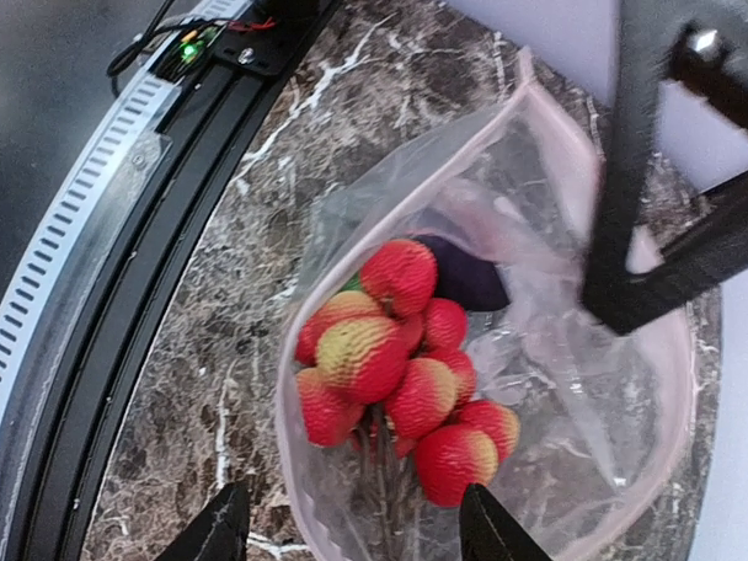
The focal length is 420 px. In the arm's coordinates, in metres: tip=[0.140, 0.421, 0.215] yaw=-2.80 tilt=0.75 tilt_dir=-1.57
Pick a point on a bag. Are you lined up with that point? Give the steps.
Bag: at (580, 480)
Where the gripper would land if it went straight down: (270, 434)
Error right in the image ~ 0.294 m
Error up in the image ~ -0.068 m
Image right, in the arm's axes = (cos(yaw), sin(yaw)) = (cos(-2.80), sin(-2.80)) = (-0.942, -0.335)
Image up, in the arm's axes = (-sin(yaw), cos(yaw)) = (0.335, -0.942)
Move = error right * image right + error up * image up = 0.294 * (-0.942, -0.335) + (-0.068) * (0.335, -0.942) = (-0.300, -0.034) m
Goal = tip + move = (0.140, 0.421) + (-0.300, -0.034) = (-0.160, 0.387) m
Distance to move = sqrt((-0.300)**2 + (-0.034)**2) = 0.302 m
Lined up (within 0.02 m)? 0.302 >= 0.02, so no
